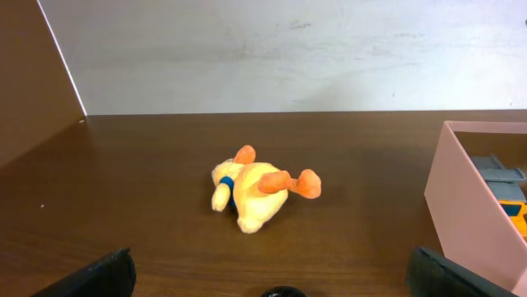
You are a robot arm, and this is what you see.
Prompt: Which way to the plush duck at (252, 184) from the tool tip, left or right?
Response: Left, I think.

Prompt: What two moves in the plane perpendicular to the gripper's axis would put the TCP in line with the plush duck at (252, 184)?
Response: Move 2.3cm left and 9.2cm down.

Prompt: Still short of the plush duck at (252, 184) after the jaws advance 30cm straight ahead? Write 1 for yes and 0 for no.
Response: 0

